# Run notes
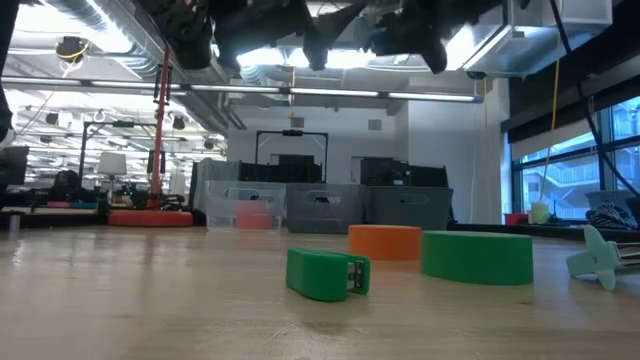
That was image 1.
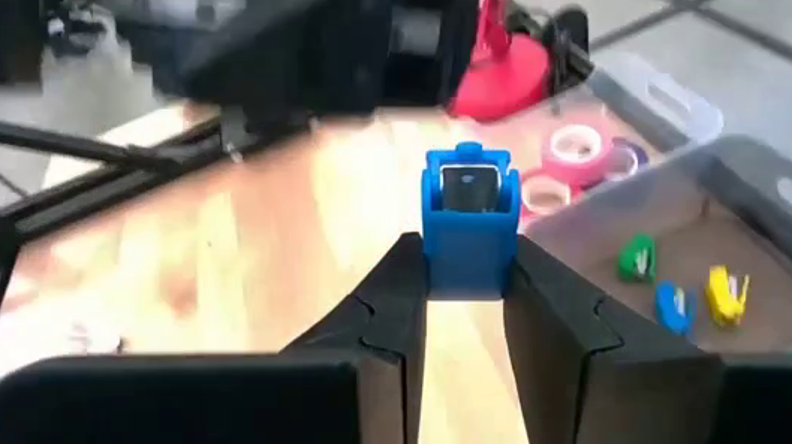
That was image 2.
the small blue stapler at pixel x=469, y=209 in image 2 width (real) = 2 centimeters
